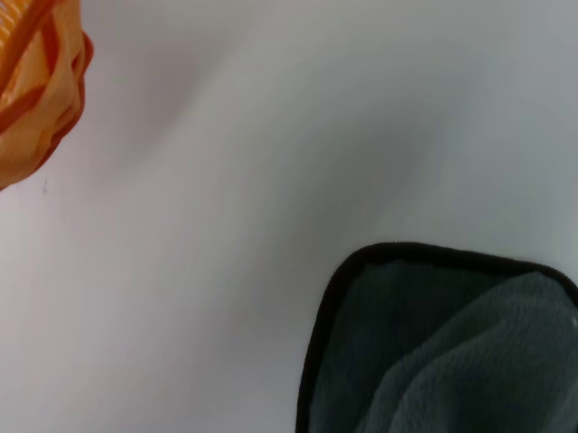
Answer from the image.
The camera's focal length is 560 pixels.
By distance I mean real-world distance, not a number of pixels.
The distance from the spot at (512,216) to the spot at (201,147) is 6 inches.
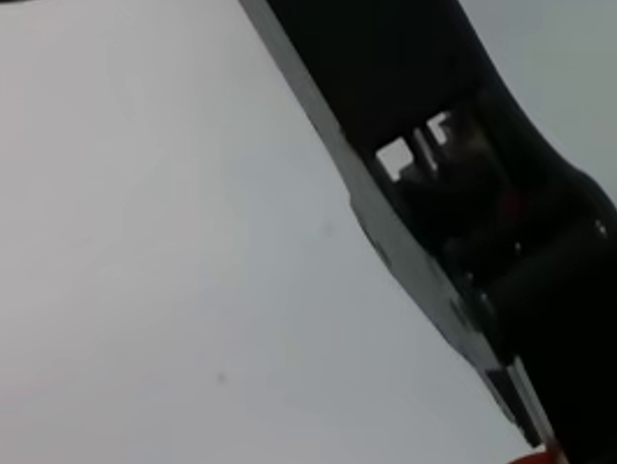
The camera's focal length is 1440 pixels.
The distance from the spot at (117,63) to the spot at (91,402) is 4 inches.
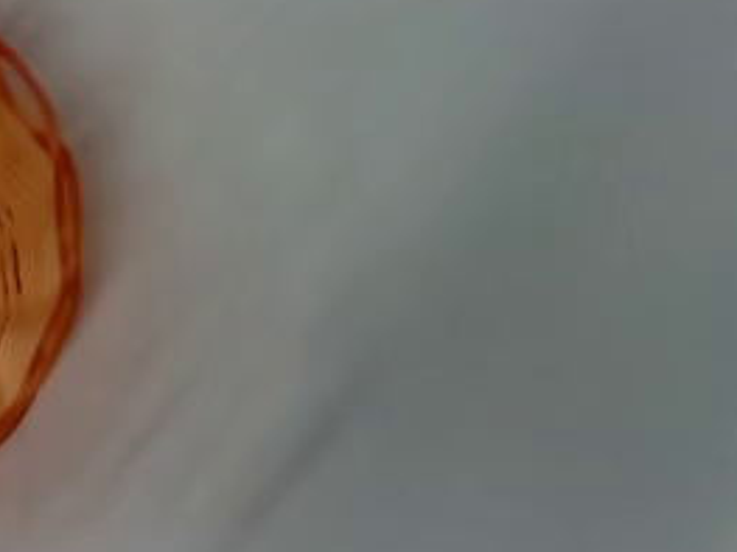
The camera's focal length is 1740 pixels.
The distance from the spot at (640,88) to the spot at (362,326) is 3 inches.
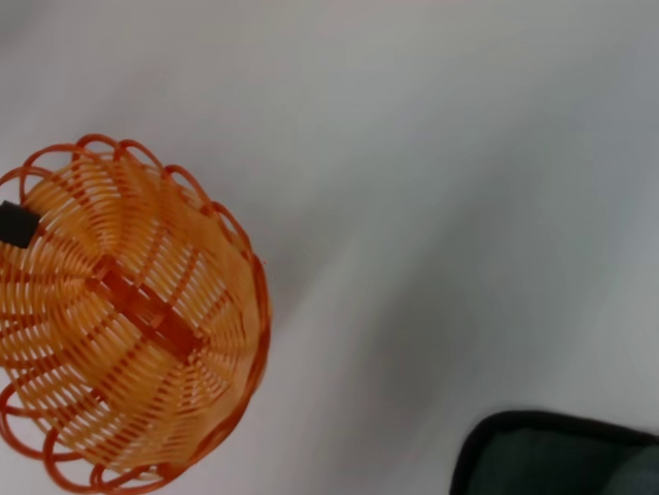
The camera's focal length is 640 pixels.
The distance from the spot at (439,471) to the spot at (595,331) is 4 inches.
